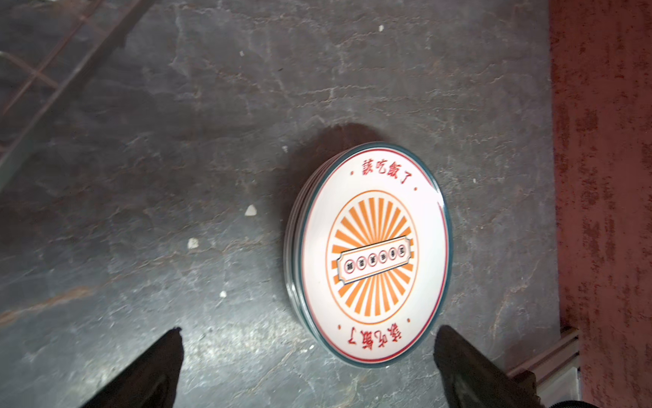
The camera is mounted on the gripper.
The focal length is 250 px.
Input: How far apart are the spot at pixel (x=190, y=382) and the spot at pixel (x=581, y=383) in real space, point to point (mm)?
Output: Somewhere around 750 millimeters.
Input: I'd like the distance from the camera to the spot at pixel (x=581, y=383). (Unit: mm)
Output: It's 560 millimeters away.
Input: What's the range from the camera to the spot at pixel (x=509, y=195) (mm)?
Output: 432 millimeters or so.
Input: Please compute the straight-line distance between the spot at pixel (x=425, y=31) and the spot at pixel (x=80, y=119). (Unit: mm)
Output: My estimate is 364 millimeters.
Input: Can you tell if the spot at pixel (x=569, y=161) is closer to the camera than the spot at pixel (x=190, y=382)?
Output: no
Input: What is the depth value of the spot at pixel (x=375, y=342) (mm)?
Output: Roughly 230 millimeters.
